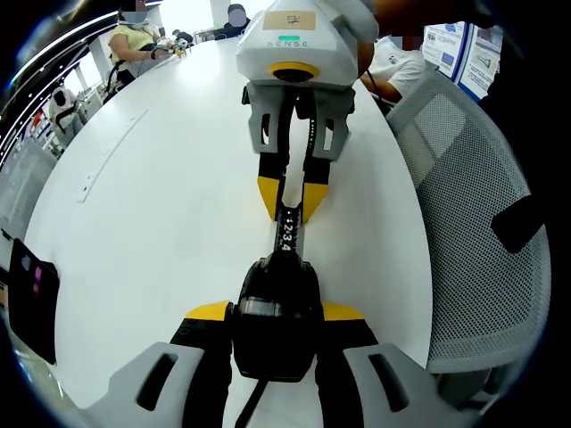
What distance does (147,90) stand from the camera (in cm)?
46.6

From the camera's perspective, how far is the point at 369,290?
0.17m

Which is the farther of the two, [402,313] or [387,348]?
[402,313]

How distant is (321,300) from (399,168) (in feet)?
0.73

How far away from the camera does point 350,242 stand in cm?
19.3

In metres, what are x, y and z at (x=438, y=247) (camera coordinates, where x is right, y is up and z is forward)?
(0.219, -0.042, 0.191)

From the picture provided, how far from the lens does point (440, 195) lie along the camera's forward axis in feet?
0.66

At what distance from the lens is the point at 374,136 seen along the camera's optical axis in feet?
0.88

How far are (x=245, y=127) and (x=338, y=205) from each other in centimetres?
19.6

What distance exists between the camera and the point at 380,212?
0.21 m

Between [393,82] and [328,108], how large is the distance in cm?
87.3

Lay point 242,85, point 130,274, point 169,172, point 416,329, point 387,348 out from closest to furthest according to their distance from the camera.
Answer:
1. point 387,348
2. point 416,329
3. point 130,274
4. point 169,172
5. point 242,85

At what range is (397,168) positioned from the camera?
23.8 cm

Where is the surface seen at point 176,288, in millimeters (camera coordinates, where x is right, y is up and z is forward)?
(-113, -77, 172)

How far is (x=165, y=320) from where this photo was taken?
0.15 metres

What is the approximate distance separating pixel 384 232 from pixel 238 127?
271 millimetres

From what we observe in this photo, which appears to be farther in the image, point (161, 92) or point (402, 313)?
point (161, 92)

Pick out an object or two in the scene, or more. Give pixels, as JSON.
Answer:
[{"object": "grey mesh chair", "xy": [473, 223]}]
